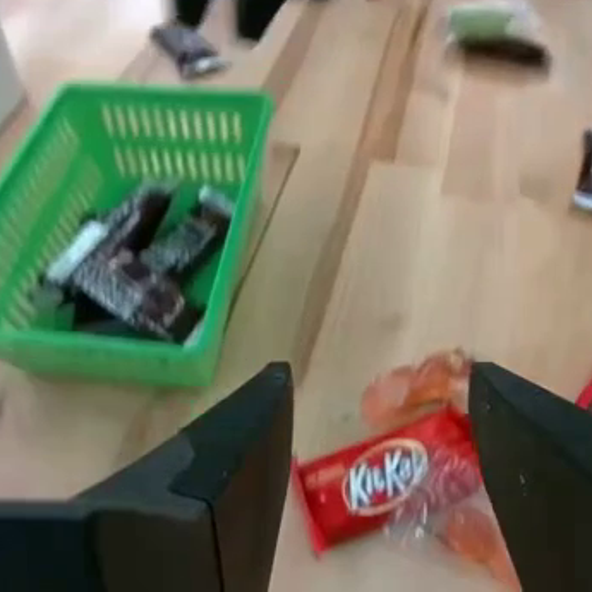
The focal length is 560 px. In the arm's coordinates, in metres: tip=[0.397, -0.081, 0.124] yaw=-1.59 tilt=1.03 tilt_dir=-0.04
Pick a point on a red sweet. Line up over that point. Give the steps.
Red sweet: at (383, 477)
Going straight down, the gripper lands at: (349, 544)
Offset right in the picture ≈ 0.013 m
Offset up in the picture ≈ 0.021 m
Picture right, in the arm's axes = (cos(yaw), sin(yaw)) = (cos(-1.59), sin(-1.59)) = (-0.019, -1.000)
Picture up, in the arm's axes = (-sin(yaw), cos(yaw)) = (1.000, -0.019)
Move = offset right × picture right + offset up × picture up = 0.013 × (-0.019, -1.000) + 0.021 × (1.000, -0.019) = (0.021, -0.013) m
Target = tip + move = (0.397, -0.081) + (0.021, -0.013) = (0.418, -0.094) m
Length of the move = √(0.021² + (-0.013)²) = 0.025 m
Lined up already (within 0.02 m)? 0.025 ≥ 0.02, so no
